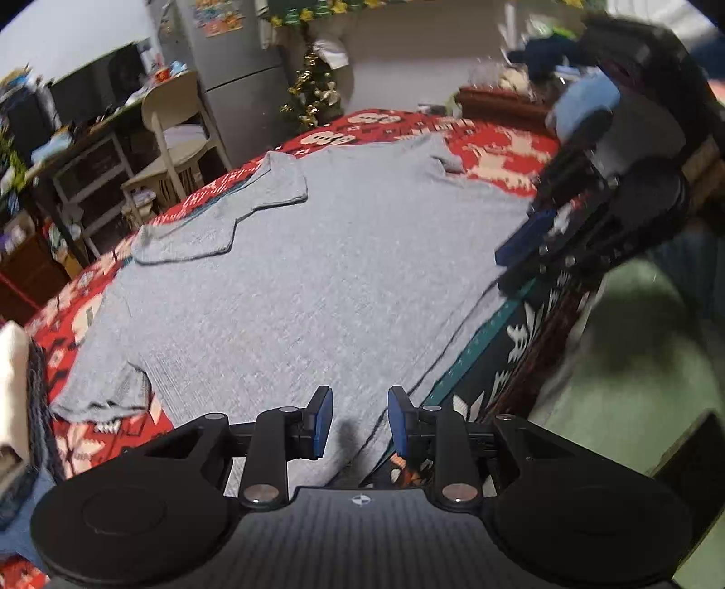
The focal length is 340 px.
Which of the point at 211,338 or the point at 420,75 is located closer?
the point at 211,338

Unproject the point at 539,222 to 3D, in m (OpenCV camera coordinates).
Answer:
(0.119, -0.063, 0.198)

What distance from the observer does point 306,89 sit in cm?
142.7

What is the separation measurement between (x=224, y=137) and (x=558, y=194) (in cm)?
180.2

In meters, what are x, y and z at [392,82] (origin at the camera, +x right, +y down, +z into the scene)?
(0.139, -1.073, 1.278)

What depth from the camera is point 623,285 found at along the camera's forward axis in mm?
274

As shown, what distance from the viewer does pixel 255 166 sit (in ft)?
1.780

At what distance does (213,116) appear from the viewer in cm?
140.0

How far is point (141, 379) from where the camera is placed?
9.06 inches

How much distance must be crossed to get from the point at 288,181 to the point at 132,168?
1757 millimetres

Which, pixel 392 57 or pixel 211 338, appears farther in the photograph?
pixel 392 57

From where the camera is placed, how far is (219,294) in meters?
0.290

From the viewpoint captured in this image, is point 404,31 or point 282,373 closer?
point 282,373

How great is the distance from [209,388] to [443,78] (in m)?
1.414

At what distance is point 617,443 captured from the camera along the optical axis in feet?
0.565

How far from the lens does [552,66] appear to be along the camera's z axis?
57.5cm

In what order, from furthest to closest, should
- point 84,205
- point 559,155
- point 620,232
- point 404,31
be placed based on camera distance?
1. point 84,205
2. point 404,31
3. point 559,155
4. point 620,232

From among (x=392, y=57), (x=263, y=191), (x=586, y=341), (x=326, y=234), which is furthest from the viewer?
(x=392, y=57)

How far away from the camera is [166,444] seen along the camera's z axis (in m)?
0.074

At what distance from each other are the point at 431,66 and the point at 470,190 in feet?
3.818

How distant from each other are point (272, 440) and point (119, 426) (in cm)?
21.7

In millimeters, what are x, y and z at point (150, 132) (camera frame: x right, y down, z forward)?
(-1131, -980, 1345)

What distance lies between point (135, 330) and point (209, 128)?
1260 mm
